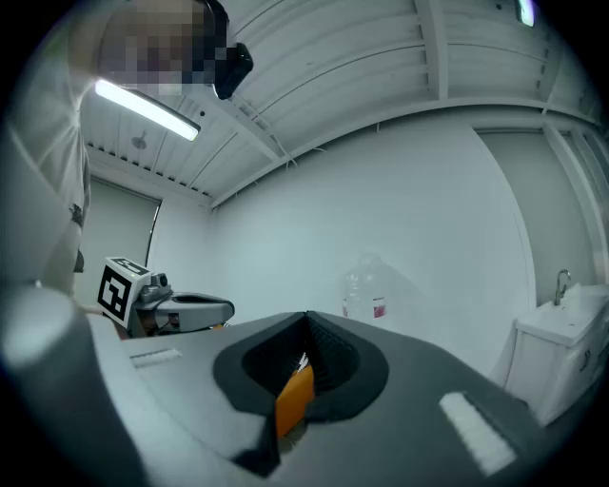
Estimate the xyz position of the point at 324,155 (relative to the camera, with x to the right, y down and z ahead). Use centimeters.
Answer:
(21.3, -96.1, 146.1)

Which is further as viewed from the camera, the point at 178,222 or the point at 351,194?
the point at 178,222

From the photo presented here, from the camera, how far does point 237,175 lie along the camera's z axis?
207.9cm

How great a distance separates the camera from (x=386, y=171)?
105.5cm

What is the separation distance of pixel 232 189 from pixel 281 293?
1.79 m

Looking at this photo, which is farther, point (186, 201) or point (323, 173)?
point (186, 201)

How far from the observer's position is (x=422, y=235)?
83.1cm

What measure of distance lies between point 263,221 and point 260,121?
1.16 m

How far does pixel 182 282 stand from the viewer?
1.91m

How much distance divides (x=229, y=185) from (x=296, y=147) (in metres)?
1.52

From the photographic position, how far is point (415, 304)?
0.76 m

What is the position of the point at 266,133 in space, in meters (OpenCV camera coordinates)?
(-0.453, -1.246, 1.400)

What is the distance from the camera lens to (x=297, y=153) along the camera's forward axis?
4.945 ft

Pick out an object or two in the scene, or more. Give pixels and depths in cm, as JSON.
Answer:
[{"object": "bottle", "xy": [366, 290], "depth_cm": 66.3}]

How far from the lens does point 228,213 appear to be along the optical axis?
91.46 inches

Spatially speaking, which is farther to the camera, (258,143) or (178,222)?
(178,222)

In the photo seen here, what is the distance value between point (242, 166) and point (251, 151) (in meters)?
0.35

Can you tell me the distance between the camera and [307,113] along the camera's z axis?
118.1cm
